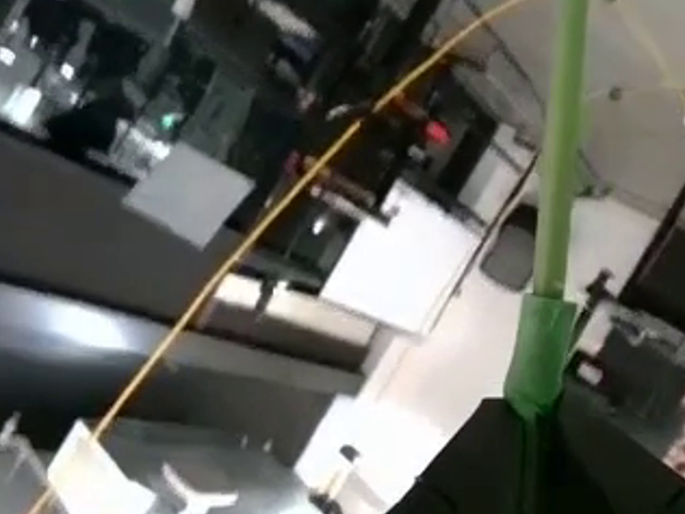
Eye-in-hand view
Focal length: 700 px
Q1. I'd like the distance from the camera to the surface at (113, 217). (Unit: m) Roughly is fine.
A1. 3.7 metres

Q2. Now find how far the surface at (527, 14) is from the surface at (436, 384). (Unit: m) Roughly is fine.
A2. 2.9 metres

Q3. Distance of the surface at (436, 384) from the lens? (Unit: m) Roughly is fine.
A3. 5.2 metres

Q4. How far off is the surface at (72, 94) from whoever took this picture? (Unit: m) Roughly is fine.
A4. 3.5 metres

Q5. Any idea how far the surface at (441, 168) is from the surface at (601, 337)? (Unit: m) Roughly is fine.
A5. 2.5 metres

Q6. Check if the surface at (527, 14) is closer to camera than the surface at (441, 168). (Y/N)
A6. Y

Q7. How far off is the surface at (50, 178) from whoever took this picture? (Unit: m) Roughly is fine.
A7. 3.4 metres

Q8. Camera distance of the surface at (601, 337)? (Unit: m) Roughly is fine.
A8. 2.8 metres

